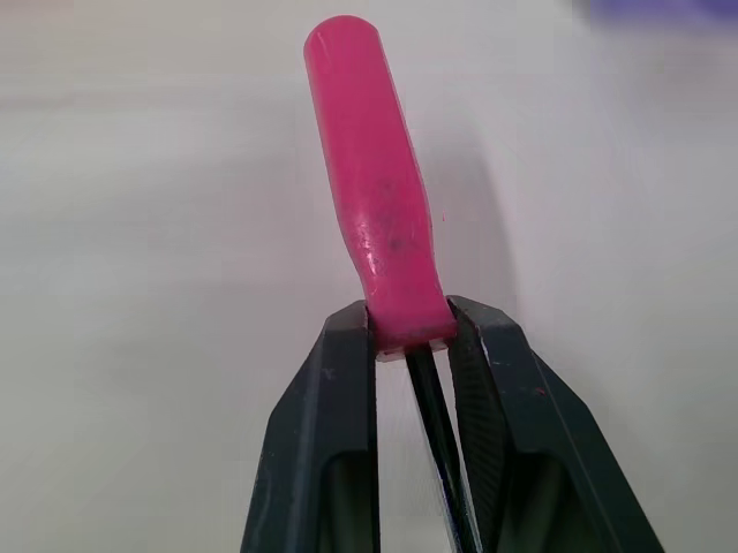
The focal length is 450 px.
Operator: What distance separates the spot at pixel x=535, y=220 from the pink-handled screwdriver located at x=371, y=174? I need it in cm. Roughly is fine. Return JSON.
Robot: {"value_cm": 8}
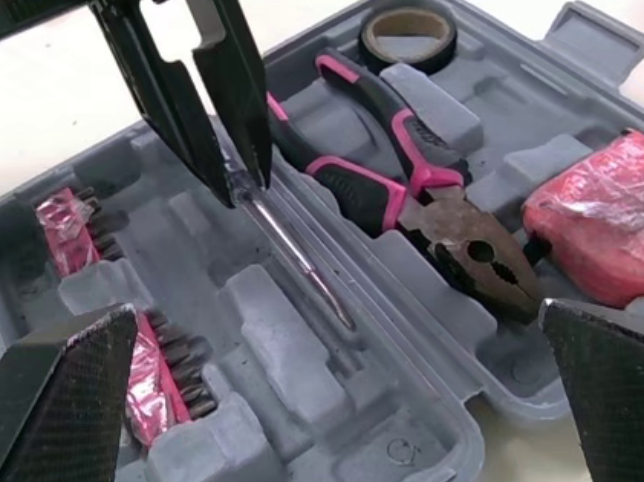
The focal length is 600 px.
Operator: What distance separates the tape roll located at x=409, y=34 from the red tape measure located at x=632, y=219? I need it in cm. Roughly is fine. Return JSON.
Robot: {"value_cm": 14}
